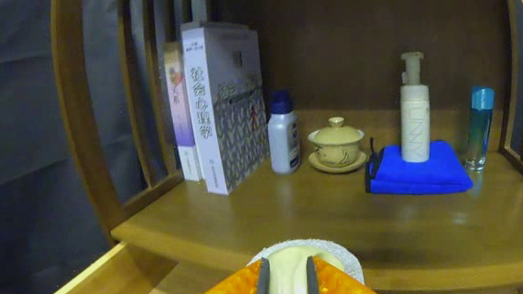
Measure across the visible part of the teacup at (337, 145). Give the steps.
Actual size ≈ 8.1 cm
Opposite edges: (309, 145), (364, 145)
Size in the image = 364 − 309 = 55 px
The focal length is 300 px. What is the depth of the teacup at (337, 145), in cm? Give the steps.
Depth = focal length × actual size ÷ size in the image = 300 × 8.1 ÷ 55 = 44.2 cm
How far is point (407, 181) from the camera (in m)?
0.36
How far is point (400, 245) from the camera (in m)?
0.26
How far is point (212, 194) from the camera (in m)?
0.40
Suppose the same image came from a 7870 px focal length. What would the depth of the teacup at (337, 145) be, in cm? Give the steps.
Depth = focal length × actual size ÷ size in the image = 7870 × 8.1 ÷ 55 = 1159.0 cm
